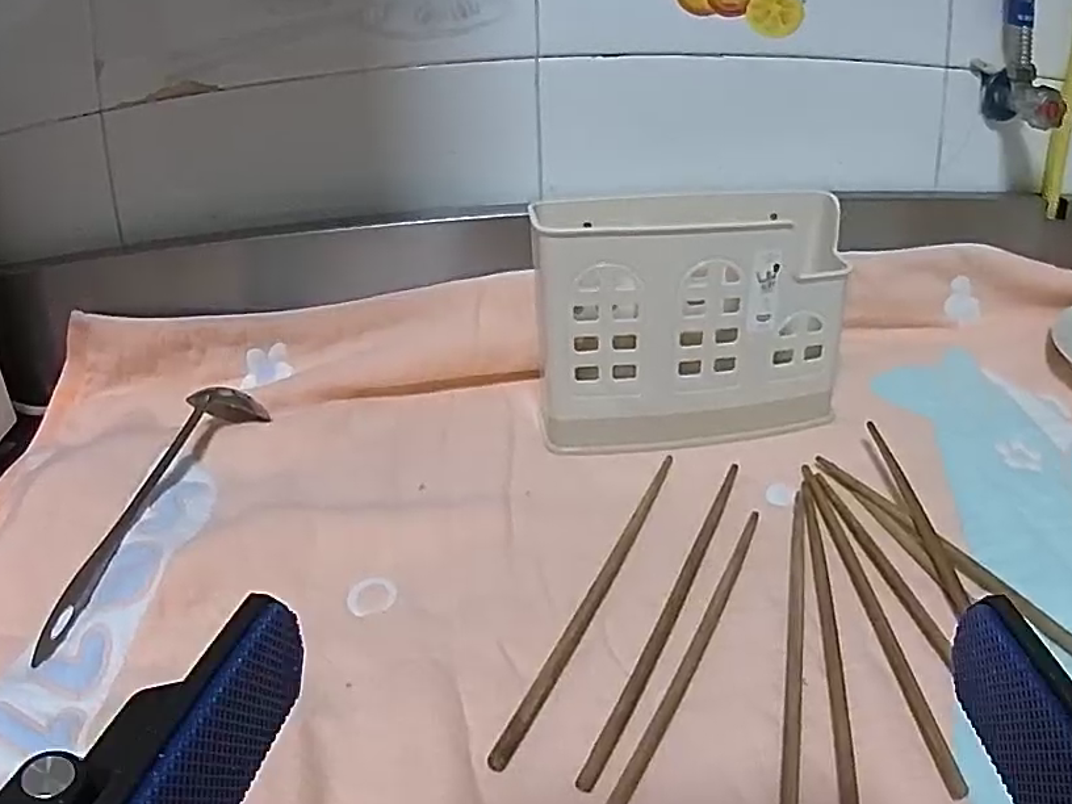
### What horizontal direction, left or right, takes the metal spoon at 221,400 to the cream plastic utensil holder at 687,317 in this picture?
Right.

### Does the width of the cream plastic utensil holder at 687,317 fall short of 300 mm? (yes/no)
Yes.

